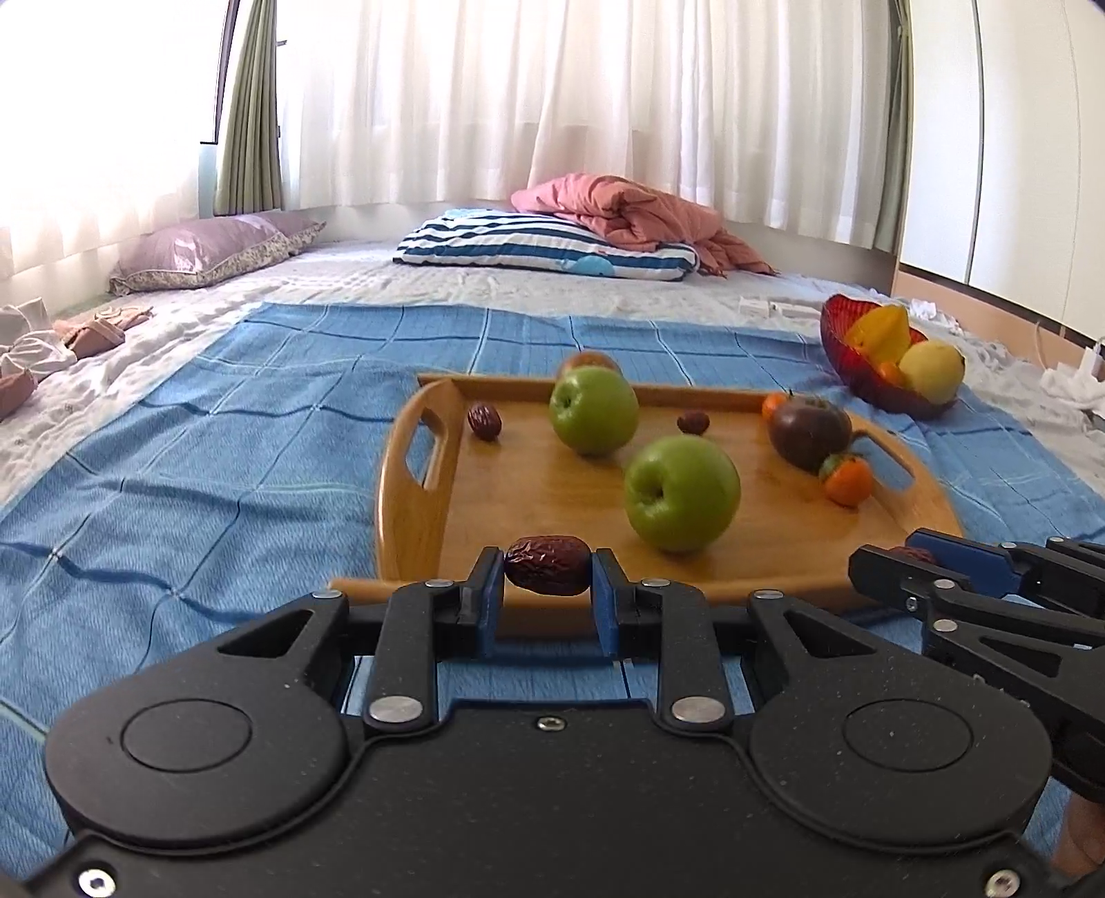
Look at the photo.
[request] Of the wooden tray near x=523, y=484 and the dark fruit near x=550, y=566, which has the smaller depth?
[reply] The dark fruit is in front.
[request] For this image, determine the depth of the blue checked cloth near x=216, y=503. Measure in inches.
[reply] The depth is 11 inches.
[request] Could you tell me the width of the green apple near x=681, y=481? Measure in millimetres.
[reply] Roughly 59 millimetres.
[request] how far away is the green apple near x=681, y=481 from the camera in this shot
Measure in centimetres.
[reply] 24 centimetres.
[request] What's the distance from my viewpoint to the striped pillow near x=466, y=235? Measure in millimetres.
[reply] Roughly 1140 millimetres.
